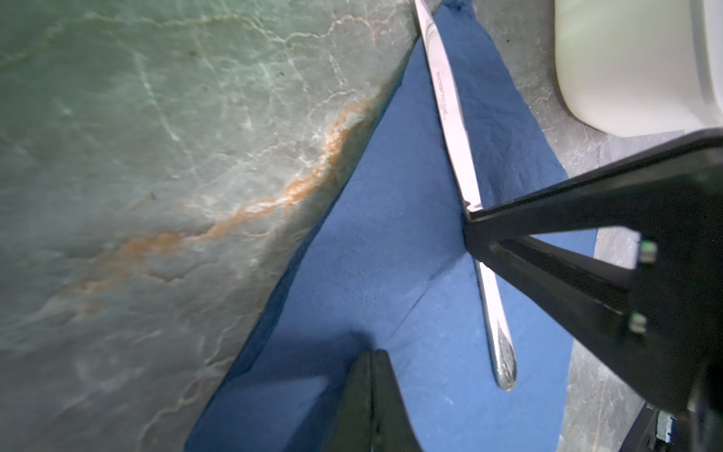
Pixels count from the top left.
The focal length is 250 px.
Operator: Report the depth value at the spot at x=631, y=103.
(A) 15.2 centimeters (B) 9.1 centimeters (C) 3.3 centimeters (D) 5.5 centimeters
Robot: A
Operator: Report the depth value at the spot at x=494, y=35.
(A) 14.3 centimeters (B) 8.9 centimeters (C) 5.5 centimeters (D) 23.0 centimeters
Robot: A
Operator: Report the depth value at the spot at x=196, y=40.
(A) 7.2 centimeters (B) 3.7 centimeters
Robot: A
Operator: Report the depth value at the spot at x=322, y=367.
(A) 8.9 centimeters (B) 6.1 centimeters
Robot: A
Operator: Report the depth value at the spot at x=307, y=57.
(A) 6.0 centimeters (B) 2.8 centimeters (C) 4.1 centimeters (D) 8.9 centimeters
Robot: D
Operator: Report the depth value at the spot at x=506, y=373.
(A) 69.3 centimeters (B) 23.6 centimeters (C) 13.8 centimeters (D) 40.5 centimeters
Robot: C
